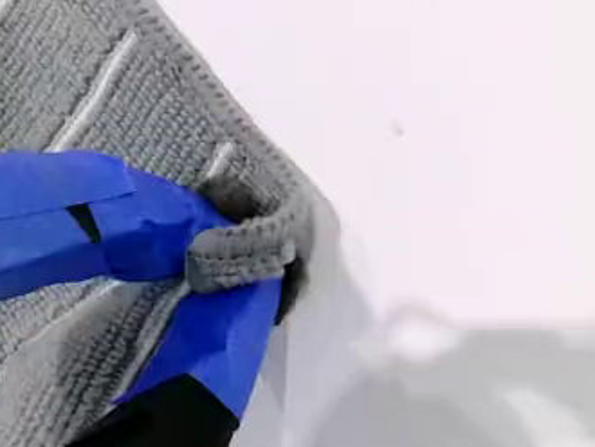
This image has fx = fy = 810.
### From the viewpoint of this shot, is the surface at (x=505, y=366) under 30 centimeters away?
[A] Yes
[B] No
A

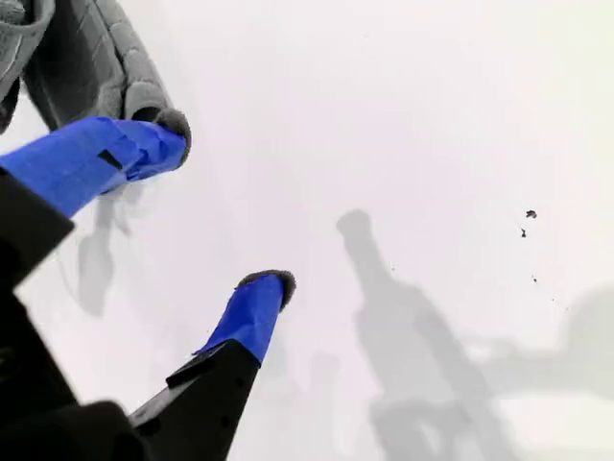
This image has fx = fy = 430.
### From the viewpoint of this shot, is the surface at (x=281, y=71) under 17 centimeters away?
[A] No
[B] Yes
A

